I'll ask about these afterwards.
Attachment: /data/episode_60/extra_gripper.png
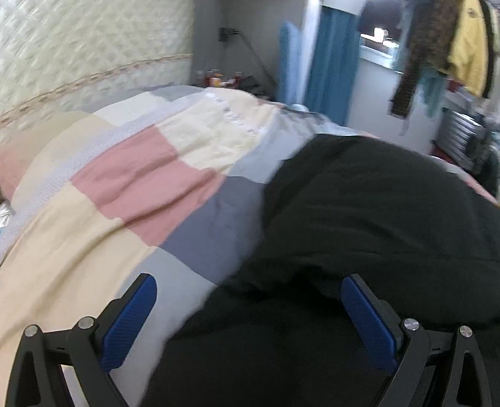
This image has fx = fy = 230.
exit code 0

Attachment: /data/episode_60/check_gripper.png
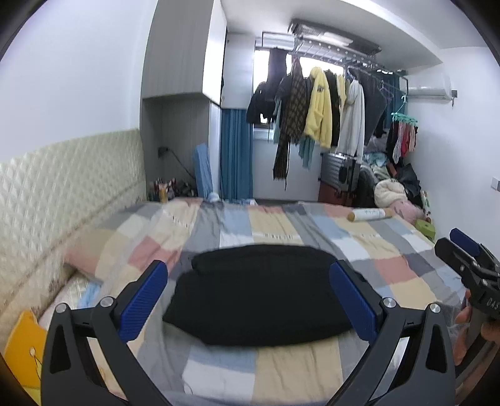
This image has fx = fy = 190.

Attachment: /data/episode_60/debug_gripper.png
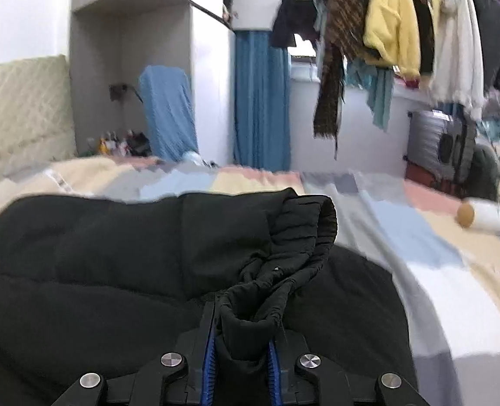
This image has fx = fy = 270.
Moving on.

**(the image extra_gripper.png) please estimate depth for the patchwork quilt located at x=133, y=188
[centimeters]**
29.5

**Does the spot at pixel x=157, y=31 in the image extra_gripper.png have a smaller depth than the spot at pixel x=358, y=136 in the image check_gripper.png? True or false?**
true

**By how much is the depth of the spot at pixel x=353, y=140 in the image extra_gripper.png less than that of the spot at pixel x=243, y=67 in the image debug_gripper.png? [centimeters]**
158.7

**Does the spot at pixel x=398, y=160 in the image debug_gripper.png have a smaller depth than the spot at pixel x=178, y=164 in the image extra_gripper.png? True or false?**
false

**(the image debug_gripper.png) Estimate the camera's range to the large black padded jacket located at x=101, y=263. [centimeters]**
15.7

